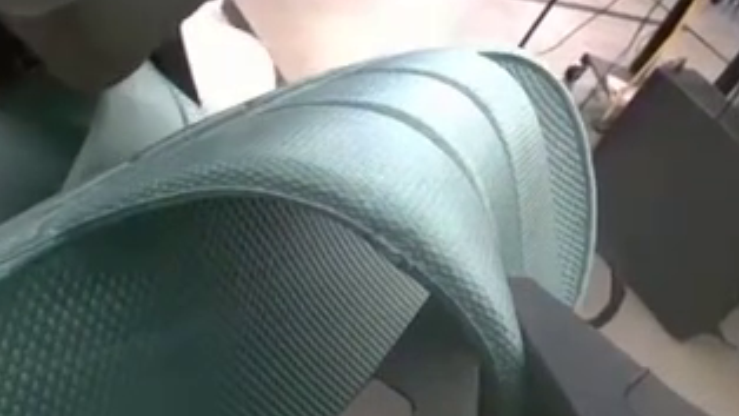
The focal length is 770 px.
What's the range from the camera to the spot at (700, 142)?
Approx. 1.99 meters
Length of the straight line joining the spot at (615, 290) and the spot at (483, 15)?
Approx. 1.58 meters
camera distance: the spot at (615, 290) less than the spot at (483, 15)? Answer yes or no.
Yes
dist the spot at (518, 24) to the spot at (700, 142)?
Approx. 1.48 meters
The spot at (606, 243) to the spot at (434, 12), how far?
Approx. 1.29 meters
